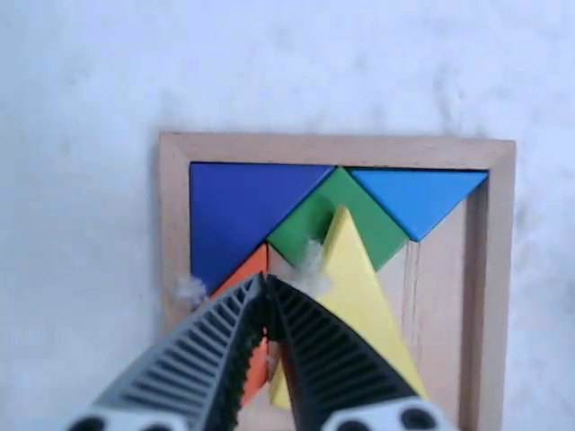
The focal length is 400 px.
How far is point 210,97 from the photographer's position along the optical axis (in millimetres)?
141

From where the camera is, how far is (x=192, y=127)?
14.1 cm

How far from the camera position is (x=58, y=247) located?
0.142 meters

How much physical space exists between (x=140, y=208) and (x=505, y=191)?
0.127 meters

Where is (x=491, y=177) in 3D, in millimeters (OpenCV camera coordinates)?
(70, -13, 140)

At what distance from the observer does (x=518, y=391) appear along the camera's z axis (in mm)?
156

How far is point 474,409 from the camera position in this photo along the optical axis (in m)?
0.152

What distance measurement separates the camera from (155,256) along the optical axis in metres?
0.144

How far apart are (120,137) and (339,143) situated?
0.075 metres

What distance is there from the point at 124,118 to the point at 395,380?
117mm

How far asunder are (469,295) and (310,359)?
83 millimetres

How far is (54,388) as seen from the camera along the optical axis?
0.146 meters

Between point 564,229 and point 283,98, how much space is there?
0.115m

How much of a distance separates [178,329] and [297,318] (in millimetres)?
31

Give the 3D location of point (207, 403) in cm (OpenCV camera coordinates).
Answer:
(-1.6, 3.7, 8.1)

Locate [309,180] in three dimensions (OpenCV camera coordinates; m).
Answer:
(0.007, -0.012, 0.135)

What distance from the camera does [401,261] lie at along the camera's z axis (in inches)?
5.81

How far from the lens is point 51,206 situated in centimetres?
14.1
